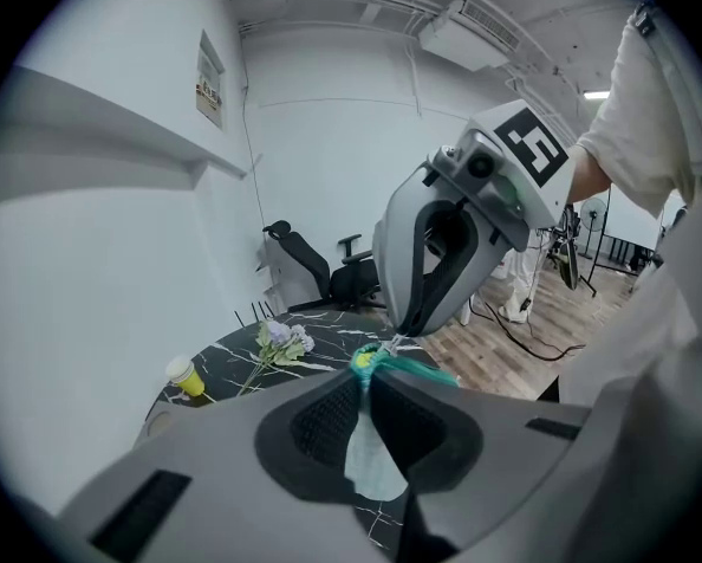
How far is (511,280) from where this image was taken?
194.6 centimetres

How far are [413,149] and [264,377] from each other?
2.267 m

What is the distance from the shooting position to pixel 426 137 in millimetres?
1602

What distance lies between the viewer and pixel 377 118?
142.2cm

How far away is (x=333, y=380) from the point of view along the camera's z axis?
0.092 m

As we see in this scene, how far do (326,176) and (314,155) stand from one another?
22.7 centimetres

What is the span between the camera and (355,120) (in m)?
1.385

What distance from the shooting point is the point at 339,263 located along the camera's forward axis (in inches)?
75.54

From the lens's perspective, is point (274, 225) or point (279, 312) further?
point (279, 312)

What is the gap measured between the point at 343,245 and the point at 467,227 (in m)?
1.779

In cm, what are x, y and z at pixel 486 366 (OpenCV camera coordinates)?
(96.3, 60.9, 101.4)

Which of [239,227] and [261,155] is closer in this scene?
[239,227]

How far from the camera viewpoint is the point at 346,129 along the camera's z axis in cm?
140.8

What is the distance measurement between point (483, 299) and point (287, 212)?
2.257 m

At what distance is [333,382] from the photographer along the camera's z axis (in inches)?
3.51

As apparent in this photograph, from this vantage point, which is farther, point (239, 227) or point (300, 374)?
point (239, 227)

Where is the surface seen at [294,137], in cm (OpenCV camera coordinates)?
(-51.6, -128.8, 132.5)
